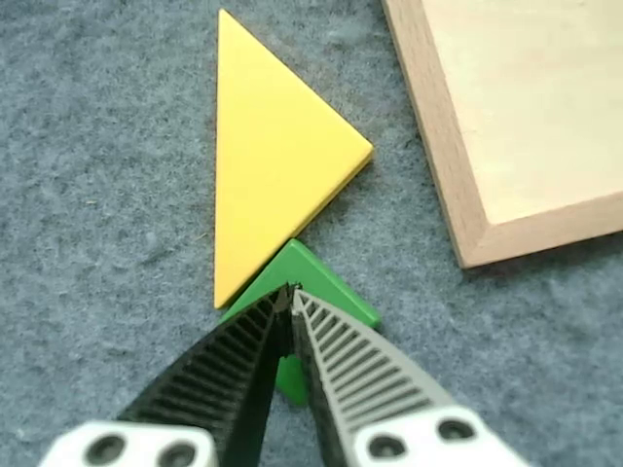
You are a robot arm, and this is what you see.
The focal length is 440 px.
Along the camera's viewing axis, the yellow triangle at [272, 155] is 13.8 cm out.
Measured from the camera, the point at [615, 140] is 12.6 cm away.
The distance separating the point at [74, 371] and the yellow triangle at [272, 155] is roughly 10.2 cm.
